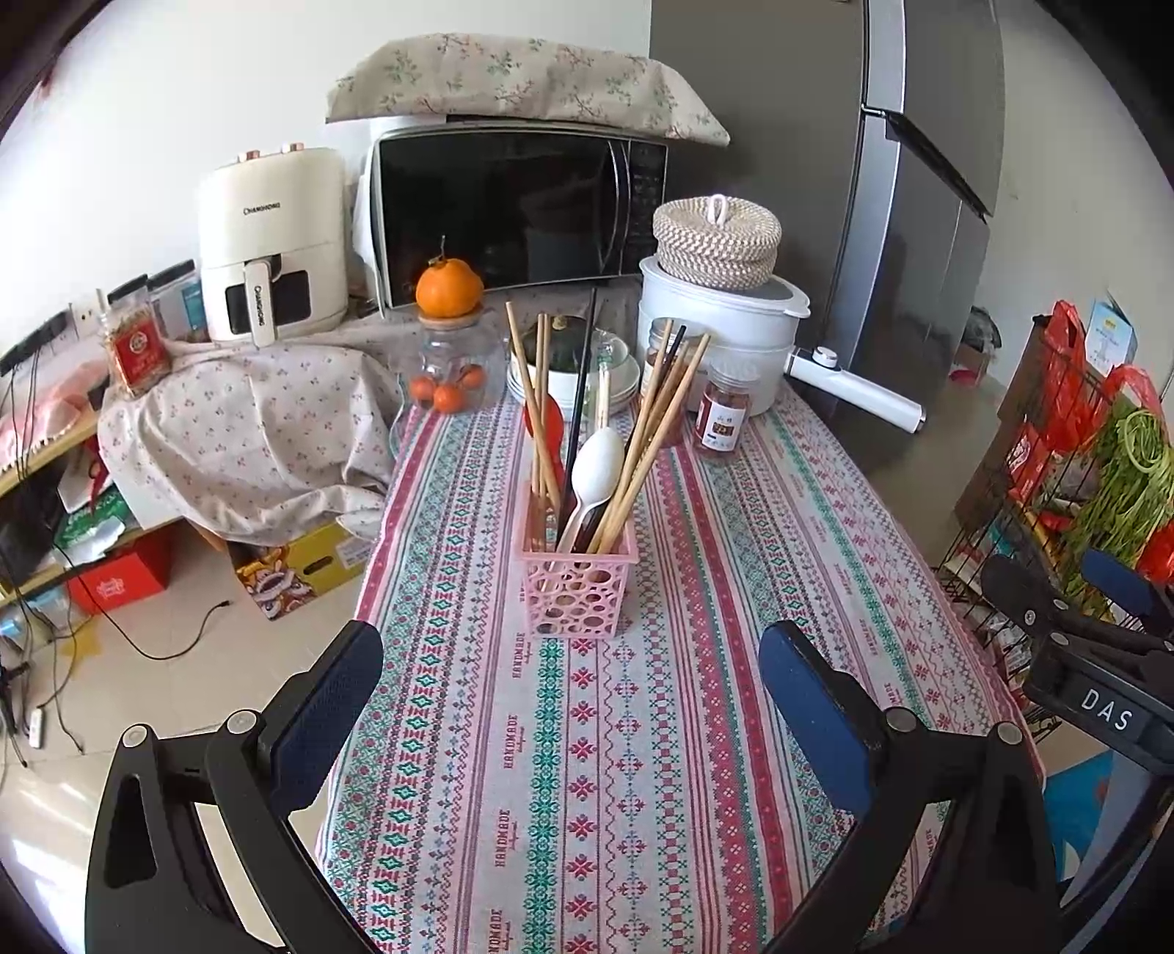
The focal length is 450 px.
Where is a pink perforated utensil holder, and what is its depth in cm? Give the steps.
Position in the image: (572, 594)
Endpoints: (512, 555), (630, 570)
Span in pixels = √((630 − 512)² + (570 − 555)²) = 119 px
True span ≈ 7.6 cm
Distance from the camera = focal length × true span ÷ span in pixels = 450 × 7.6 ÷ 119 = 28.7 cm
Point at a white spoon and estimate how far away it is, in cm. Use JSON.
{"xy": [596, 468], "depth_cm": 29.5}
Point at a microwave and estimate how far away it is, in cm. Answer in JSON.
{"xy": [536, 203], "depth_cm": 54.5}
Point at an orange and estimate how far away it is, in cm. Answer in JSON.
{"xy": [446, 398], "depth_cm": 54.7}
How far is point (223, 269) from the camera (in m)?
0.42
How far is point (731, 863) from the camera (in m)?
0.20
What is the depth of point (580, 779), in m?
0.25
